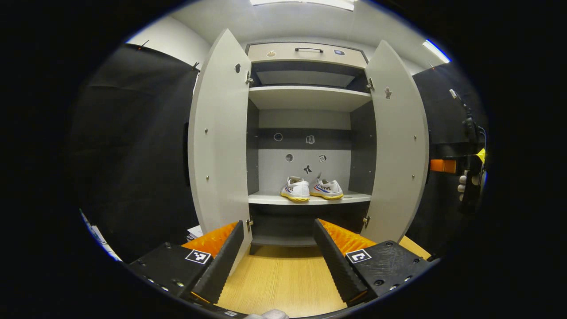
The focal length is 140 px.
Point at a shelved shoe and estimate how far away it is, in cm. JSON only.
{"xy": [294, 191], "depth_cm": 47.7}
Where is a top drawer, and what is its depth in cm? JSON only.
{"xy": [300, 54], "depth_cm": 41.3}
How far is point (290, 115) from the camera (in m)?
0.679
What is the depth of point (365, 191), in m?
0.524
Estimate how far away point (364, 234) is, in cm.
45.0
